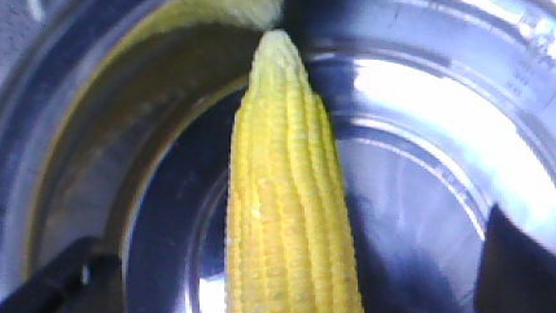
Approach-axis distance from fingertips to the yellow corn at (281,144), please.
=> Around 0.115 m.
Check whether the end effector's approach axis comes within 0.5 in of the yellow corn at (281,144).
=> No.
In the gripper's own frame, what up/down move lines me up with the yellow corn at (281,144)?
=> Down by 0.025 m.
